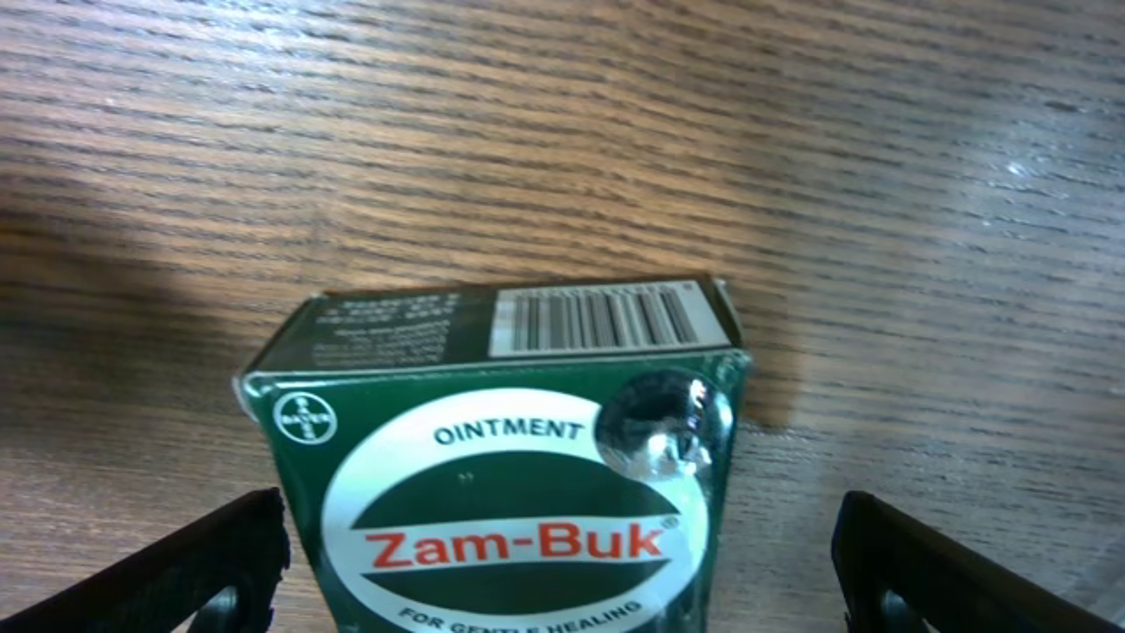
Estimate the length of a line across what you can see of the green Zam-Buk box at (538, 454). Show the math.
True size ≈ 6.2 cm
Opposite edges: (273, 454), (730, 454)
Size in pixels = 730 − 273 = 457 px
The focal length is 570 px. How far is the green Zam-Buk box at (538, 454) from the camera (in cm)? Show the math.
Depth = focal length × true size ÷ size in pixels = 570 × 6.2 ÷ 457 = 7.7 cm
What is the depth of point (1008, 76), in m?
0.081
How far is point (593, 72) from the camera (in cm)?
8.1
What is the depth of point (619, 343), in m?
0.075
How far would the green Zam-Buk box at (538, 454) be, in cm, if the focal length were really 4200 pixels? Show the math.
Depth = focal length × true size ÷ size in pixels = 4200 × 6.2 ÷ 457 = 57.0 cm
